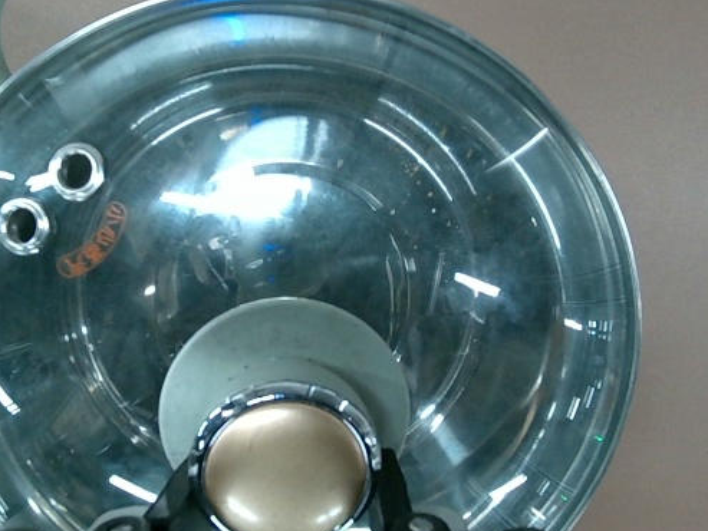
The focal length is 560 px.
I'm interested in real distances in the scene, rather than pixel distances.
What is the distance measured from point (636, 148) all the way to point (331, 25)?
239 millimetres

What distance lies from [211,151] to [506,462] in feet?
0.489

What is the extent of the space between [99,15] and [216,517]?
0.252 meters

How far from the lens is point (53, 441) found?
0.621ft

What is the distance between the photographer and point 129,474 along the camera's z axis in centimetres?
19.6

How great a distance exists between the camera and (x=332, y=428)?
13.3 centimetres

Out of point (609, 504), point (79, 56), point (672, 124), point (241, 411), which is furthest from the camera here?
point (609, 504)

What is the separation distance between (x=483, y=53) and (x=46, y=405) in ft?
0.606

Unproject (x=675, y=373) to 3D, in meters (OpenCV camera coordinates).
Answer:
(0.206, 0.070, 0.366)

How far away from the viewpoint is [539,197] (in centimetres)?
18.5

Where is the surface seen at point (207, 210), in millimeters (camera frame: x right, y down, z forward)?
(-49, -18, 182)

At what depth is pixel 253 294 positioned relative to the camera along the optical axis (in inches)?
7.42

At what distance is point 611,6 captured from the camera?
1.019 feet

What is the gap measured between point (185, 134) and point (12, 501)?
139 millimetres

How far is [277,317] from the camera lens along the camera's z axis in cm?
15.5

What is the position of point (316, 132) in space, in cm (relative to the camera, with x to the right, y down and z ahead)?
(-1.2, -4.3, 18.1)

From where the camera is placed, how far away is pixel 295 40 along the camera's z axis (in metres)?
0.164

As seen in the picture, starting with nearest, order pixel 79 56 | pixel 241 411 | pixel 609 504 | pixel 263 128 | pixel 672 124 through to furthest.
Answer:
pixel 241 411 → pixel 79 56 → pixel 263 128 → pixel 672 124 → pixel 609 504

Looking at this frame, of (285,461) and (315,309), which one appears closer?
(285,461)

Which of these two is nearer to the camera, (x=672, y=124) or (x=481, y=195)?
(x=481, y=195)

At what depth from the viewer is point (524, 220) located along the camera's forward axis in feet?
0.617

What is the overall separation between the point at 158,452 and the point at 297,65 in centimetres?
14.2

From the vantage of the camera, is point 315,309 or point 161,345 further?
point 161,345
